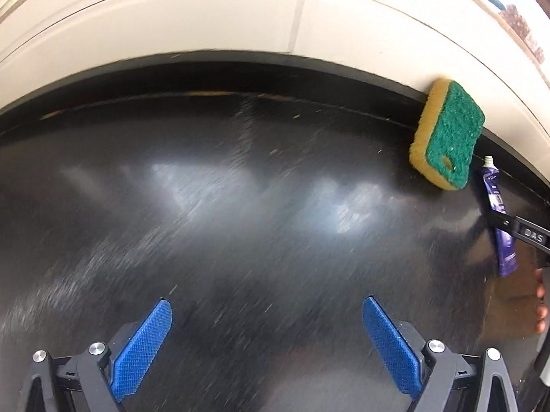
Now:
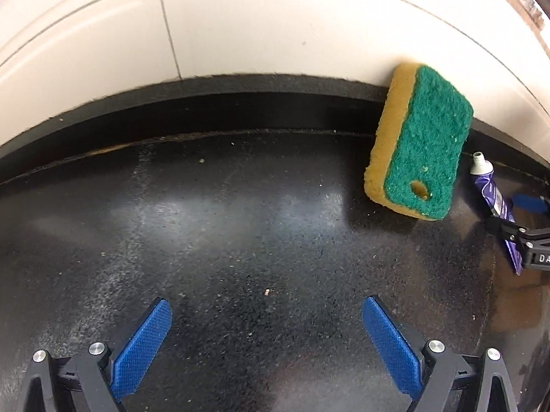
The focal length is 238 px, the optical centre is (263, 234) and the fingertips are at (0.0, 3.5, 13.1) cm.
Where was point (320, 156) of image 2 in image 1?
[378, 132]
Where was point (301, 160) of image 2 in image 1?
[366, 131]
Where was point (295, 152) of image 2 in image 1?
[362, 125]
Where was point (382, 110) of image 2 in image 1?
[424, 107]
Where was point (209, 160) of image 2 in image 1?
[302, 119]
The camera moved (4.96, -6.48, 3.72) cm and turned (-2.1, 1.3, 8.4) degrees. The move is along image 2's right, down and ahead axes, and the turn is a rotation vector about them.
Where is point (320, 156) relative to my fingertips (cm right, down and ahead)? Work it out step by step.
In image 1: (378, 132)
Lens distortion: too large to triangulate
Depth by eye ~ 15.0 cm
Right of the camera ~ 3.8 cm
Down from the camera ~ -5.2 cm
From the fingertips = (right, down, depth) - fingertips = (3.8, -5.2, 15.0) - (0.0, 3.5, 13.1) = (3.8, -8.7, 1.9) cm
Between the fingers? no
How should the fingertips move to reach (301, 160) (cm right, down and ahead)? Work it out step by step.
In image 1: (366, 131)
Lens distortion: too large to triangulate
Depth by eye ~ 14.8 cm
Right of the camera ~ 2.5 cm
Down from the camera ~ -4.8 cm
From the fingertips = (right, down, depth) - fingertips = (2.5, -4.8, 14.8) - (0.0, 3.5, 13.1) = (2.5, -8.3, 1.7) cm
Between the fingers? no
